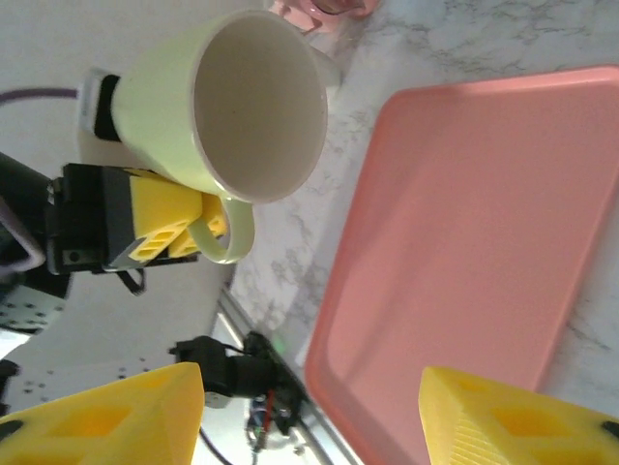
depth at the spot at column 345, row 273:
18.6 inches.
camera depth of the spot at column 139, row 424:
2.5 inches.
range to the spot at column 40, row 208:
10.7 inches.
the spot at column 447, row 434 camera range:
3.0 inches.
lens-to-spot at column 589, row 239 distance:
9.9 inches.
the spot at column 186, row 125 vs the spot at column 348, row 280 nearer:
The spot at column 186, row 125.
